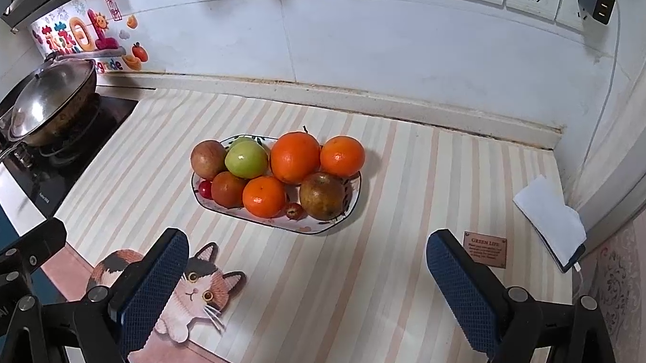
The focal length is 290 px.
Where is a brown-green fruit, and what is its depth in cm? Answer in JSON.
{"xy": [322, 196], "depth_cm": 37.6}
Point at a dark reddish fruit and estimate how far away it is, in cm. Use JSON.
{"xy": [228, 189], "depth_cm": 40.9}
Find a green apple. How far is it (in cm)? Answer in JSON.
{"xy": [245, 158], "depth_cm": 40.5}
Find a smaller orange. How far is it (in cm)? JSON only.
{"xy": [342, 157], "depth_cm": 40.1}
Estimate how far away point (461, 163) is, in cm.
44.9
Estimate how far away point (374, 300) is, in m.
0.33
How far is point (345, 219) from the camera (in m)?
0.39
